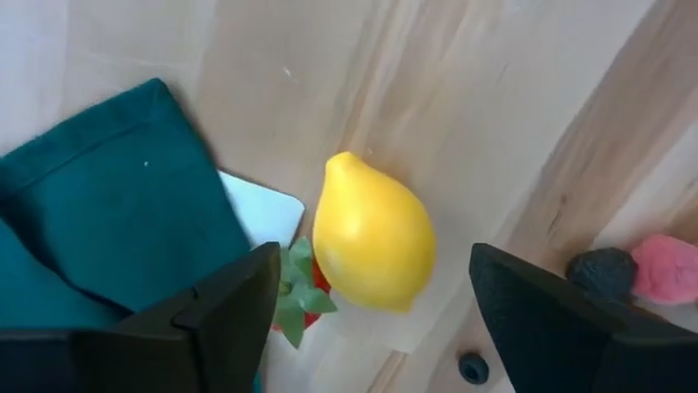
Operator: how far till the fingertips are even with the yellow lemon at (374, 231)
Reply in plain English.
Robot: About 10 mm along the axis.
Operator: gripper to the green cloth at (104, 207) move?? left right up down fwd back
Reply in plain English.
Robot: Looks like 109 mm to the left, 5 mm up and 33 mm forward.
